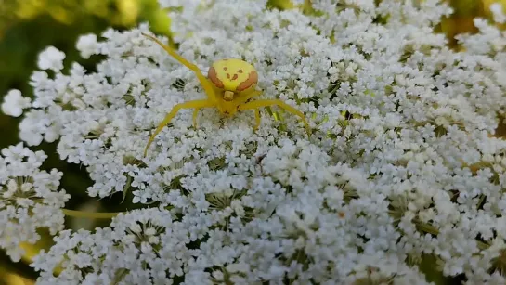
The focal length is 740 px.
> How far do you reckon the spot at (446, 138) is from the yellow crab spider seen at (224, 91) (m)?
roughly 0.027 metres
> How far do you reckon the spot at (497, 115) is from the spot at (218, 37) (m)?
roughly 0.037 metres
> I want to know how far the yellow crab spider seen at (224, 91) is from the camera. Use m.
roughly 0.089 metres
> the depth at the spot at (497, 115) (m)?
roughly 0.093 metres
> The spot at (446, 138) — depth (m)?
roughly 0.088 metres
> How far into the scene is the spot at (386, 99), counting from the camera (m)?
roughly 0.090 metres
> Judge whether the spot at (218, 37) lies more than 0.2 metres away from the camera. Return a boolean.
false
